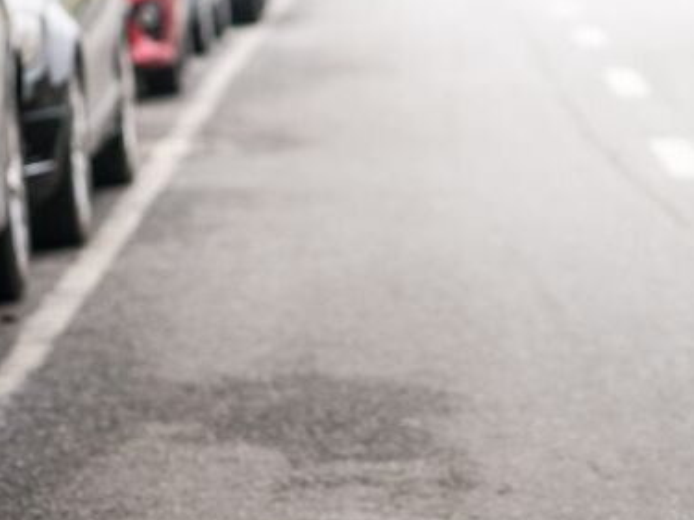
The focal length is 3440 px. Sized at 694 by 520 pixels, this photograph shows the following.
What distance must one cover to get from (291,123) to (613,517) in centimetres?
1020

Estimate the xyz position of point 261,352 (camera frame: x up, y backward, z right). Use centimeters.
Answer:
(-26, -981, -24)

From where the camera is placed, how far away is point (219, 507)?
24.6 feet

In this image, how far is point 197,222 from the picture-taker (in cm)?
1310

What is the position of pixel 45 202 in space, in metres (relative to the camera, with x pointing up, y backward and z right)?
(0.20, -12.15, -1.07)

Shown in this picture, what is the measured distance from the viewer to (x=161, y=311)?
10654 mm

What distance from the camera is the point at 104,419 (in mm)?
8689

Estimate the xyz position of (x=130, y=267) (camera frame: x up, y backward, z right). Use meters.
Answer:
(-0.03, -11.75, -0.74)

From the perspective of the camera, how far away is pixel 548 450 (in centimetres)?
820

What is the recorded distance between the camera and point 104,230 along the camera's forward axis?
42.2 feet

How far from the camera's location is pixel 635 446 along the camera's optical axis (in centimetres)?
825

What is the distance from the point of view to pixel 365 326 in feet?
33.8

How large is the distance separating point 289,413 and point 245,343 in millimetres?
1266

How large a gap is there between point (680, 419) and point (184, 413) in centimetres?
125

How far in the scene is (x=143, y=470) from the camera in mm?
7956

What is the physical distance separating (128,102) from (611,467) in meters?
6.85
